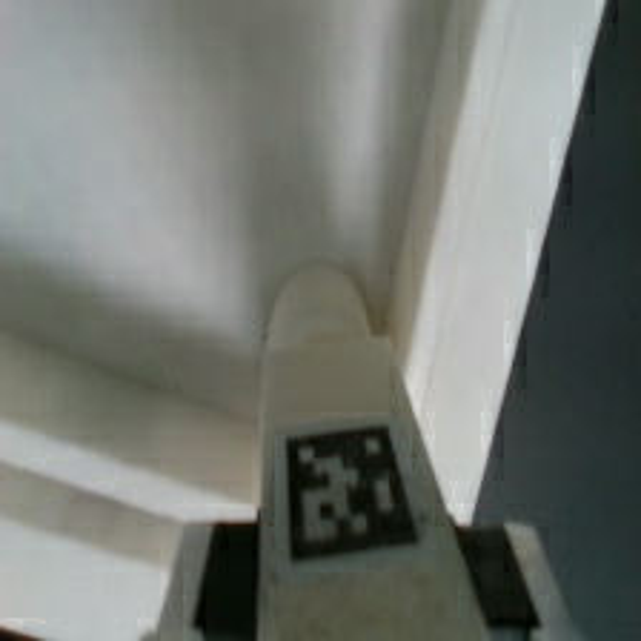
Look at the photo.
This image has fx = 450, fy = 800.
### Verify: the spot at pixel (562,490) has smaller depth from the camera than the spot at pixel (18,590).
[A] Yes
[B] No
B

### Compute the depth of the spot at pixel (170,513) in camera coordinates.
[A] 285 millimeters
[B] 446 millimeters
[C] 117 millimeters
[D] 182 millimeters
C

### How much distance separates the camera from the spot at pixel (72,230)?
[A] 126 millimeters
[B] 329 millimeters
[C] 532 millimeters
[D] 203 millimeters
A

